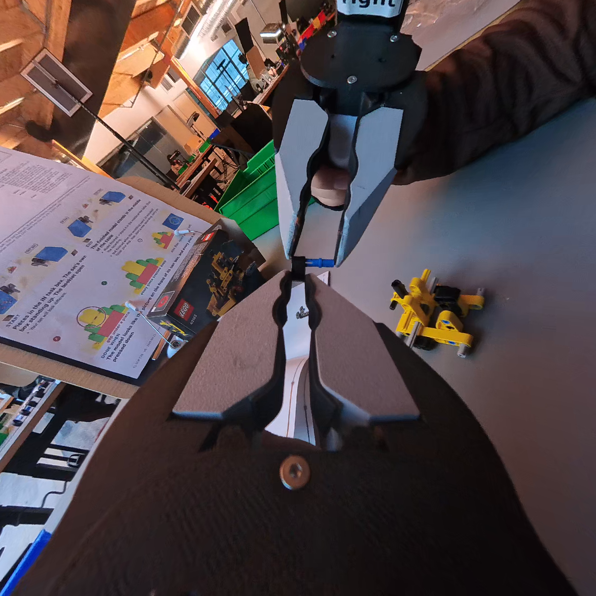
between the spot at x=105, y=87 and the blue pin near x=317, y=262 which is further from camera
The spot at x=105, y=87.

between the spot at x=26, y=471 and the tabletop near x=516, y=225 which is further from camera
The spot at x=26, y=471.

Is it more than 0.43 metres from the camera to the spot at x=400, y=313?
No.

